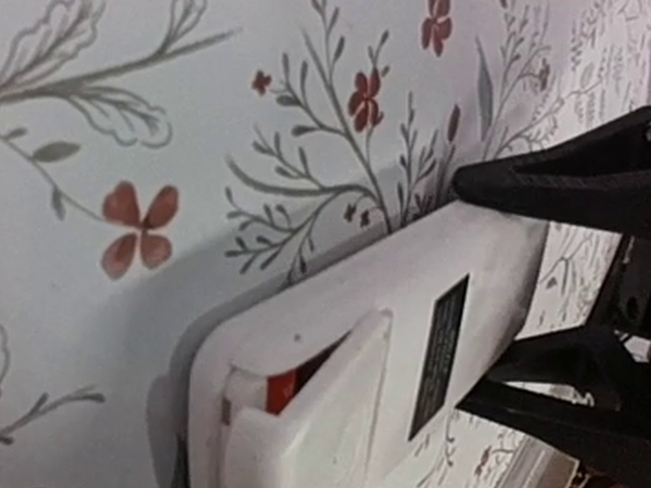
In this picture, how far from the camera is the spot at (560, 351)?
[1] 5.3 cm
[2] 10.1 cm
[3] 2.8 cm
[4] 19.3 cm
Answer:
4
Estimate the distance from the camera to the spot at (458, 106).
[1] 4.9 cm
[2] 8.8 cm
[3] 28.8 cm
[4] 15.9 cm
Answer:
4
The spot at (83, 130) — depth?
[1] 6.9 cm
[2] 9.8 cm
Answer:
1
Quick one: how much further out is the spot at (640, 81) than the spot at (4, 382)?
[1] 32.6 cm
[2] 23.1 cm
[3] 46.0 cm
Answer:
3
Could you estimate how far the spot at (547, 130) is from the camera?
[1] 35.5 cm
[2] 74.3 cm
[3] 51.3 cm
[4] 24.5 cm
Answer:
4
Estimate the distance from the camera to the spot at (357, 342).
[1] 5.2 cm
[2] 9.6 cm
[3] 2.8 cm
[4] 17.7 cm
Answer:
2
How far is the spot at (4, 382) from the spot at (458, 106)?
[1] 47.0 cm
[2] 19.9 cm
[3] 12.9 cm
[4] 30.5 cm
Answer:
3
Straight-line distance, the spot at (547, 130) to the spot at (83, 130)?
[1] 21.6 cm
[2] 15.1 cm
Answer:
1
